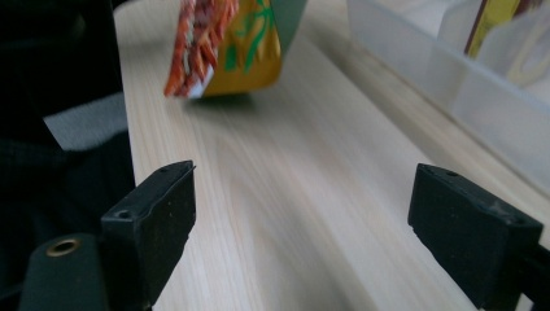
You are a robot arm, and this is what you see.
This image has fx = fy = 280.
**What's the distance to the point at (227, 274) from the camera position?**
roughly 6.1 inches

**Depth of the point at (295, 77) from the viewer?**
roughly 9.7 inches

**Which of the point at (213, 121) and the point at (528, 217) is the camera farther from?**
the point at (213, 121)

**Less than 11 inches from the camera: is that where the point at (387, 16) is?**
yes

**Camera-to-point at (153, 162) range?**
roughly 8.6 inches

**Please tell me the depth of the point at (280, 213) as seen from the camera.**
roughly 6.7 inches

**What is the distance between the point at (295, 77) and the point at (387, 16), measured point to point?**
roughly 3.4 inches

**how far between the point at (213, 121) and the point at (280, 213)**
roughly 4.1 inches

